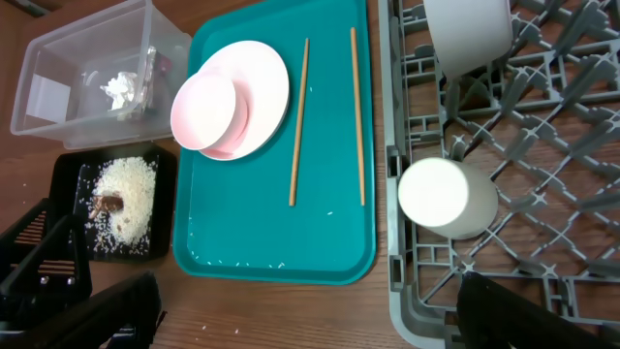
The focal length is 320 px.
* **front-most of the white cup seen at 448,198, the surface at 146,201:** white cup seen at 448,198
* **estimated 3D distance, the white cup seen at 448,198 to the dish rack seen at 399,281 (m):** 0.082
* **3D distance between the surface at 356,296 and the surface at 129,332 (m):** 0.317
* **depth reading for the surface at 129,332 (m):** 0.082
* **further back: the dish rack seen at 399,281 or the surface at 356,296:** surface at 356,296
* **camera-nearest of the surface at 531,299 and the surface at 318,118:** surface at 531,299
